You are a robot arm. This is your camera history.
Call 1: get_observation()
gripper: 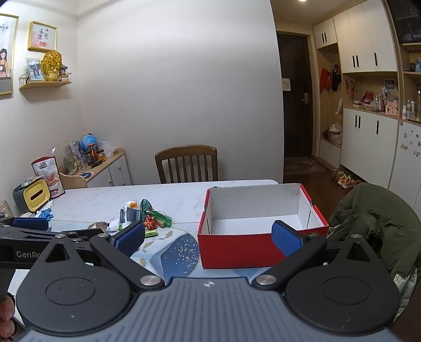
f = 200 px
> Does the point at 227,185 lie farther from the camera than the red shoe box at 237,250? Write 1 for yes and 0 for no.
1
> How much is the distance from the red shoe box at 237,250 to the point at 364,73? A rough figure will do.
around 2389 mm
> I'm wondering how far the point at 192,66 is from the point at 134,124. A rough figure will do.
around 624 mm
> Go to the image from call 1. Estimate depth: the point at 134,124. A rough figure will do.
around 1419 mm
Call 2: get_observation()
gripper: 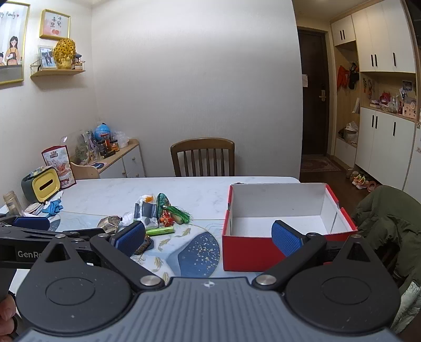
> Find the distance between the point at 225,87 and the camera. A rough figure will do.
around 1280 mm
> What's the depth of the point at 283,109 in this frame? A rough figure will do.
around 1303 mm
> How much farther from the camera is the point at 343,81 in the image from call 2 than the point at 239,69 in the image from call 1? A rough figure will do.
961 mm
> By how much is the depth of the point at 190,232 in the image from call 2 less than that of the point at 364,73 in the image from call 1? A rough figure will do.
938 mm
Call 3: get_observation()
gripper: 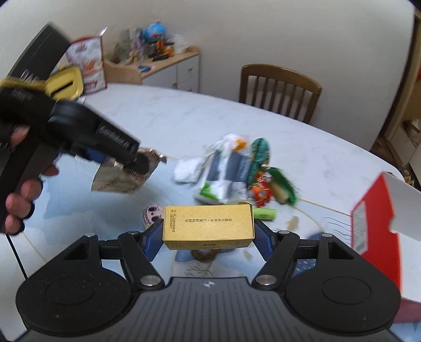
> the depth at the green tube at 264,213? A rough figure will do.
around 278 mm
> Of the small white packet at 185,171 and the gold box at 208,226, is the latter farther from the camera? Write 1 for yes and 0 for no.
0
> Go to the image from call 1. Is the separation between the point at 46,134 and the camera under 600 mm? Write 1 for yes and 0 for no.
0
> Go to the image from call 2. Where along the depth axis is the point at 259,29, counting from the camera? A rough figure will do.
around 1074 mm
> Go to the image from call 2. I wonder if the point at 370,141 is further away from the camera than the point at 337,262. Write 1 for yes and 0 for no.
1
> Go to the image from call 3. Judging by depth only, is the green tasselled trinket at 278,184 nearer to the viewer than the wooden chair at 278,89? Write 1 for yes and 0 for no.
1
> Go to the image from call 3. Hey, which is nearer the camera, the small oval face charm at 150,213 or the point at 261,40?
the small oval face charm at 150,213
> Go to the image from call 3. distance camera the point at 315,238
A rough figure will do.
around 264 mm
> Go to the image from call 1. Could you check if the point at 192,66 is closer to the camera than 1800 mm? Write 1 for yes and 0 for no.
1
